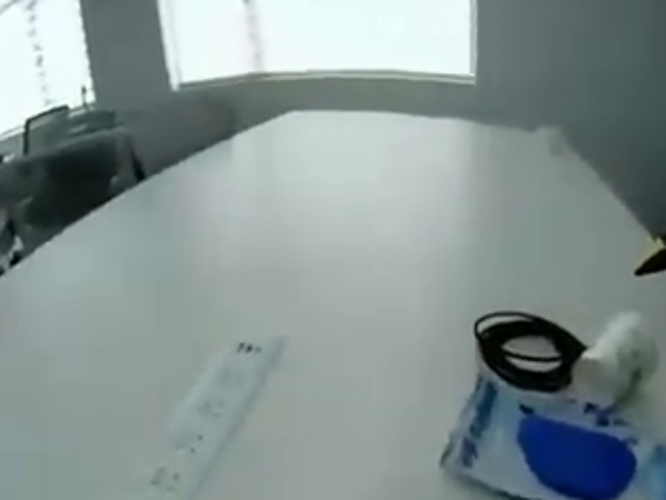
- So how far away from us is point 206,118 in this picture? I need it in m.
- 2.750 metres
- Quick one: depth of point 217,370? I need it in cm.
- 43.2 centimetres
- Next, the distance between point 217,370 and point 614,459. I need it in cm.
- 38.5 centimetres
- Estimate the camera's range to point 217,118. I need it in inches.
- 107.4 inches
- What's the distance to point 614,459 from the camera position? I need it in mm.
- 285 millimetres
